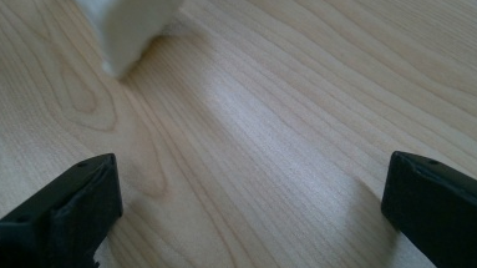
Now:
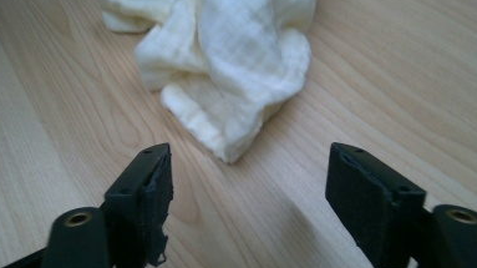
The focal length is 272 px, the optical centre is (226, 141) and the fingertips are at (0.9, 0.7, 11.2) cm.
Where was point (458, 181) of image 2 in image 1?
[469, 135]
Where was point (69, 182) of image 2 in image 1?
[8, 156]
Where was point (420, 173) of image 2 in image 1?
[424, 128]
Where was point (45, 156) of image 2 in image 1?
out of view
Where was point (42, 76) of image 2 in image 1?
out of view
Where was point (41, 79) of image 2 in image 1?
out of view
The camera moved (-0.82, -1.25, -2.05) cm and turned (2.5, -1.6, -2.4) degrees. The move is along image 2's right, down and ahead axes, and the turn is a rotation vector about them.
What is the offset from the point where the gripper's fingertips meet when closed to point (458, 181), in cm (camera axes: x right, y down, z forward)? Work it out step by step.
Same point in image 1: (469, 135)
Lens distortion: small
Corrected for the turn = (469, 135) rotated by (-2.5, 1.6, 2.4) degrees = (483, 157)
Shift in x = 483 - 458 = 25 px
Pixels from centre = 483 - 226 = 257 px
Depth = (focal length · move right - pixels from centre · move ahead) / shift = (272 · (-0.82) - 257 · (-2.05)) / 25 = (-223.04 - (-526.85)) / 25 = 303.81 / 25 = 12.2 cm
Right of the camera ≈ 10.6 cm
Down from the camera ≈ 1.8 cm
Offset = (right, down, depth) - fingertips = (10.6, 1.8, 12.2) - (0.9, 0.7, 11.2) = (9.7, 1.1, 1.0) cm
Would the fingertips close on that exact spot? no
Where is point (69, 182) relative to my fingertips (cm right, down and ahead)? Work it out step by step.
Same point in image 1: (8, 156)
Lens distortion: small
Corrected for the turn = (8, 156) rotated by (-2.5, 1.6, 2.4) degrees = (19, 159)
Shift in x = 19 - 69 = -50 px
Pixels from centre = 19 - 226 = -207 px
Depth = (focal length · move right - pixels from centre · move ahead) / shift = (272 · (-0.82) - (-207) · (-2.05)) / (-50) = (-223.04 - 424.35) / (-50) = -647.39 / (-50) = 12.9 cm
Right of the camera = (x - centre x) · depth / focal length = (69 - 226) · 12.9 / 272 = -7.4 cm
Down from the camera = (y - centre y) · depth / focal length = (182 - 141) · 12.9 / 272 = 1.9 cm
Offset = (right, down, depth) - fingertips = (-7.4, 1.9, 12.9) - (0.9, 0.7, 11.2) = (-8.3, 1.2, 1.7) cm
Would the fingertips close on that exact spot? no
